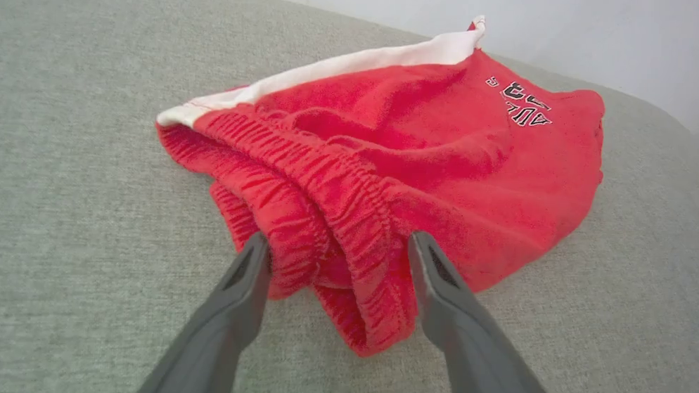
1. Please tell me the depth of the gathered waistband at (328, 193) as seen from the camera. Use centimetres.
10.8 cm
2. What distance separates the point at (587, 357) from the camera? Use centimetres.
16.3 cm
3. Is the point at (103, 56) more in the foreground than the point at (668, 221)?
yes
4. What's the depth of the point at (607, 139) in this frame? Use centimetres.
32.8 cm
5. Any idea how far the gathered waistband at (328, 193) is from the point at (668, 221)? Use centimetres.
31.4 cm
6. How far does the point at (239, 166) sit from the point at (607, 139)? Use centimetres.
35.6 cm
